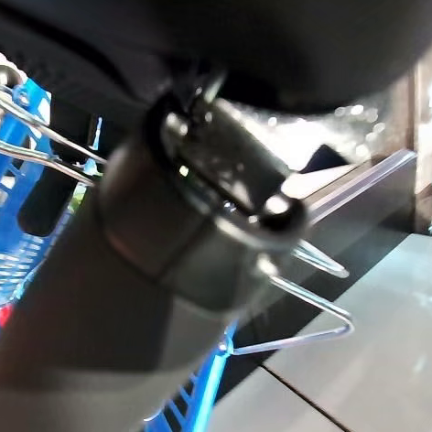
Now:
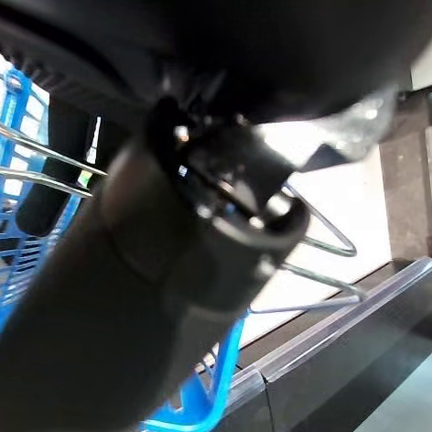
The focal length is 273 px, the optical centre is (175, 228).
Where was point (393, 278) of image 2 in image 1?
[368, 172]
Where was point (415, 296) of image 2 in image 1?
[389, 188]
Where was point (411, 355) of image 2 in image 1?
[380, 246]
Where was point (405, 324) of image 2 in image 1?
[377, 216]
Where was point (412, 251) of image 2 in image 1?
[389, 147]
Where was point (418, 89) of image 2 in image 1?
out of view
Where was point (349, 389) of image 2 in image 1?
[319, 275]
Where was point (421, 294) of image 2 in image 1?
[394, 186]
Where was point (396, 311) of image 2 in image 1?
[369, 203]
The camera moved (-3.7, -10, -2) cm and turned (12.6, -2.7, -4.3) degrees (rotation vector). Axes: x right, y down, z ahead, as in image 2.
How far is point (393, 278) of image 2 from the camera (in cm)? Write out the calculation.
Same point in image 1: (368, 172)
Lens distortion: small
Without the rotation = (368, 172) rotated by (-12.6, 2.7, 4.3) degrees = (386, 247)
Shift in y = 247 - 278 = -31 px
Pixels from centre = 247 - 228 = 19 px
Depth = (focal length × move down - pixels from centre × move ahead) / shift = (273 × (-10) - 19 × (-2)) / (-31) = (-2730 - (-38)) / (-31) = -2692 / (-31) = 86.8 cm
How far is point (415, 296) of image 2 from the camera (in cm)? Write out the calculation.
Same point in image 1: (389, 188)
Lens distortion: small
Without the rotation = (389, 188) rotated by (-12.6, 2.7, 4.3) degrees = (410, 265)
Shift in y = 265 - 296 = -31 px
Pixels from centre = 265 - 228 = 37 px
Depth = (focal length × move down - pixels from centre × move ahead) / shift = (273 × (-10) - 37 × (-2)) / (-31) = (-2730 - (-74)) / (-31) = -2656 / (-31) = 85.7 cm
